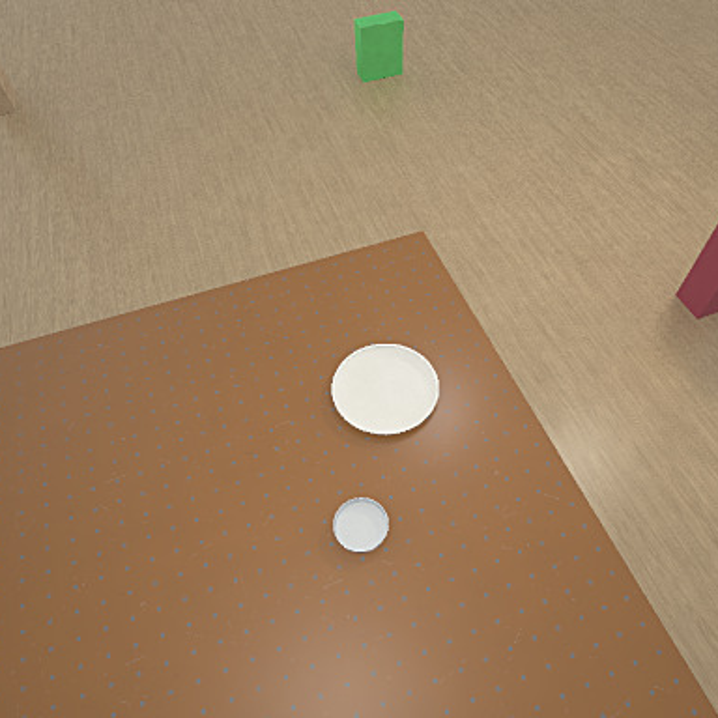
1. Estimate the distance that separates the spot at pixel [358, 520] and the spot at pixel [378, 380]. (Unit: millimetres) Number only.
257
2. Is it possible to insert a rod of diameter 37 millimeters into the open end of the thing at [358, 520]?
yes
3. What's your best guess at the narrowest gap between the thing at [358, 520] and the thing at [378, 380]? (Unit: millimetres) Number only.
113
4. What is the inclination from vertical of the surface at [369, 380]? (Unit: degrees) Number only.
90
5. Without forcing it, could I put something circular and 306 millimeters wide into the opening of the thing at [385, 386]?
no
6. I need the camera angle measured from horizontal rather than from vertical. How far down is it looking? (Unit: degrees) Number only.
55
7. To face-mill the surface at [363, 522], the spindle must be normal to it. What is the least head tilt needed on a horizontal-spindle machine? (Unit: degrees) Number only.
90
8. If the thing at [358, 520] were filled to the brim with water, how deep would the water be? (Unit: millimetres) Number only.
12
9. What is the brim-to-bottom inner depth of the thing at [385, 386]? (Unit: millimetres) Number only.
11
